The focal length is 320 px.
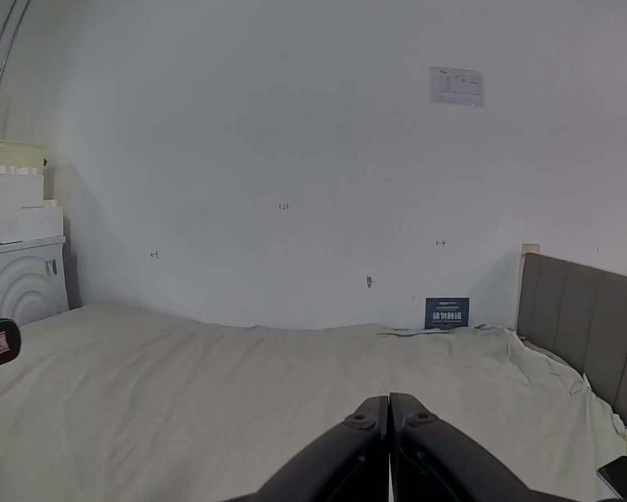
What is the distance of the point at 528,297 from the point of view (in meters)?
0.904

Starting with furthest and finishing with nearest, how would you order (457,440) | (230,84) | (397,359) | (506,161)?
(230,84) > (506,161) > (397,359) > (457,440)

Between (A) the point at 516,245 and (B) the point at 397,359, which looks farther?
(A) the point at 516,245

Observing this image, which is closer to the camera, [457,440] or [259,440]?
[457,440]

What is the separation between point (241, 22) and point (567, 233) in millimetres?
1720

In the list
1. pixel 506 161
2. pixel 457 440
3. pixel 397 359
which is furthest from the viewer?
pixel 506 161

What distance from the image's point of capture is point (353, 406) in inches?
25.18

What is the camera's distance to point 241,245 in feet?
4.262

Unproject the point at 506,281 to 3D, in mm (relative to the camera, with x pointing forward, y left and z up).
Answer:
(1095, -757, -121)

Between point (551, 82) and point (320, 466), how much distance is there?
154.8cm

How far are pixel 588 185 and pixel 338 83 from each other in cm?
114.4

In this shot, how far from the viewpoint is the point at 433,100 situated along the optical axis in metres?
1.093

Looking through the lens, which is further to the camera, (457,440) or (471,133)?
(471,133)

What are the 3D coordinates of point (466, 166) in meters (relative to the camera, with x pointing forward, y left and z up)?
(1.092, -0.571, 0.331)

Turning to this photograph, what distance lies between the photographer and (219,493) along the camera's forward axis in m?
0.403

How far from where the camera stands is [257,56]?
121.7cm

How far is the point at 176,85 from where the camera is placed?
1.306m

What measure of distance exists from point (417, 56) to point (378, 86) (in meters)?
0.214

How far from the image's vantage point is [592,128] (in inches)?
37.12

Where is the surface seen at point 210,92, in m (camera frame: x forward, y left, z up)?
(1.273, 0.484, 0.682)

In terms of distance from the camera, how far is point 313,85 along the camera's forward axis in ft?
3.877

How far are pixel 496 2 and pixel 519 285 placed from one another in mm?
1273

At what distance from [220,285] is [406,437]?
4.383ft
